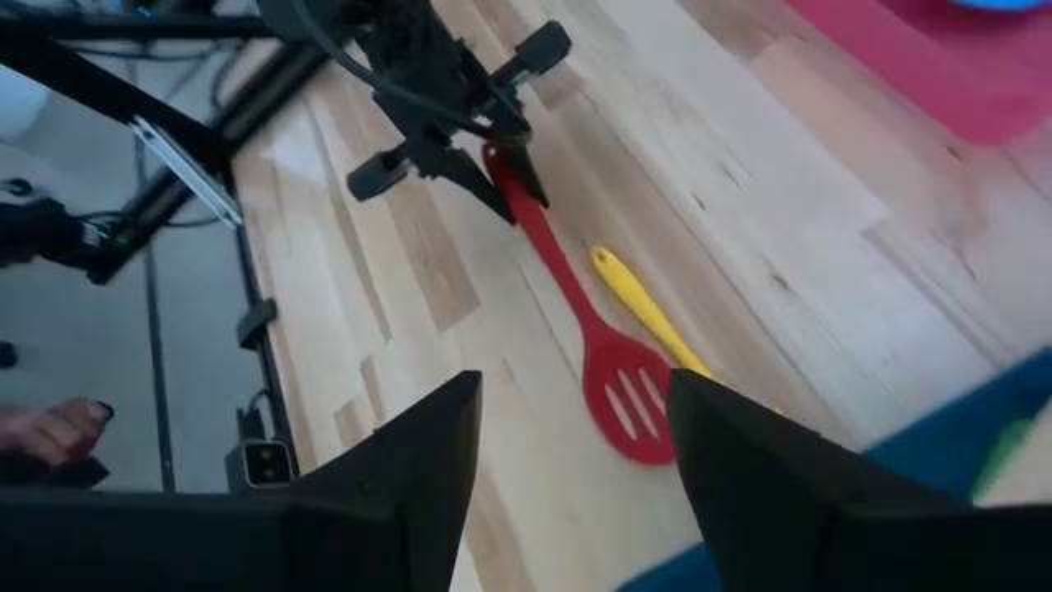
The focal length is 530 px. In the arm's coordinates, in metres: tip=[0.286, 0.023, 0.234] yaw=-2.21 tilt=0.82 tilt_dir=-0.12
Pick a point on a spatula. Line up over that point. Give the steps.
Spatula: pixel (627, 369)
Spot straight below the gripper: (740, 449)
Gap right in the picture ≈ -0.065 m
Gap up in the picture ≈ 0.054 m
Picture right, in the arm's axes = (cos(yaw), sin(yaw)) = (cos(-2.21), sin(-2.21)) = (-0.597, -0.803)
Picture up, in the arm's axes = (-sin(yaw), cos(yaw)) = (0.803, -0.597)
Move = gap right × picture right + gap up × picture up = -0.065 × (-0.597, -0.803) + 0.054 × (0.803, -0.597) = (0.082, 0.020) m
Goal = tip + move = (0.286, 0.023) + (0.082, 0.020) = (0.368, 0.043) m
Distance to move = √(0.082² + 0.020²) = 0.084 m
Already lined up (within 0.02 m)? 0.084 ≥ 0.02, so no
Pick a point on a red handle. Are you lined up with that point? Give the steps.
Red handle: pixel (528, 211)
Spot straight below the gripper: (740, 449)
Gap right in the picture ≈ -0.118 m
Gap up in the picture ≈ 0.168 m
Picture right, in the arm's axes = (cos(yaw), sin(yaw)) = (cos(-2.21), sin(-2.21)) = (-0.597, -0.803)
Picture up, in the arm's axes = (-sin(yaw), cos(yaw)) = (0.803, -0.597)
Move = gap right × picture right + gap up × picture up = -0.118 × (-0.597, -0.803) + 0.168 × (0.803, -0.597) = (0.205, -0.006) m
Goal = tip + move = (0.286, 0.023) + (0.205, -0.006) = (0.491, 0.017) m
Distance to move = √(0.205² + (-0.006)²) = 0.205 m
Lined up (within 0.02 m)? 0.205 ≥ 0.02, so no
